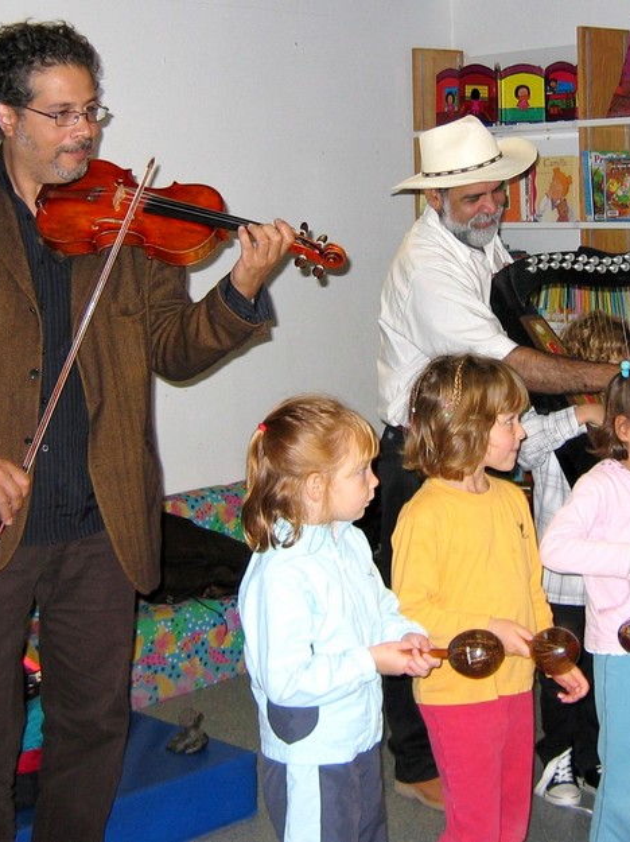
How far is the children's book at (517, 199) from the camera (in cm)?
528.1
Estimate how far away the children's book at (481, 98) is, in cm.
532.8
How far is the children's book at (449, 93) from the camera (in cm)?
541.8
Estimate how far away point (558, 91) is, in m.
5.070
